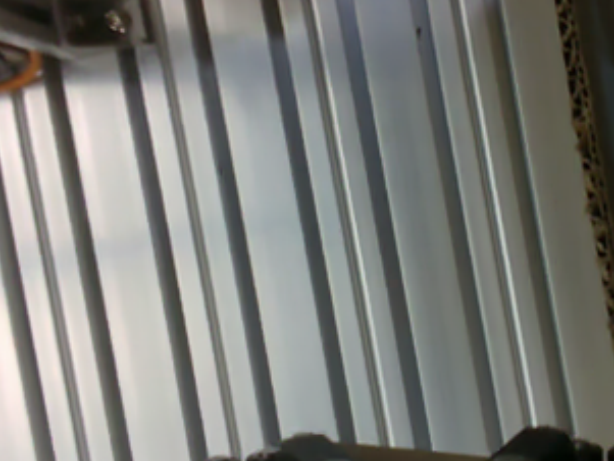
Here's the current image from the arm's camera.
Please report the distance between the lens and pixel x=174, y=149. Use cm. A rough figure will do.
51 cm
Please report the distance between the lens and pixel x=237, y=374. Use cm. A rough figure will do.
52 cm
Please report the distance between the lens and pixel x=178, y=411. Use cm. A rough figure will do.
52 cm
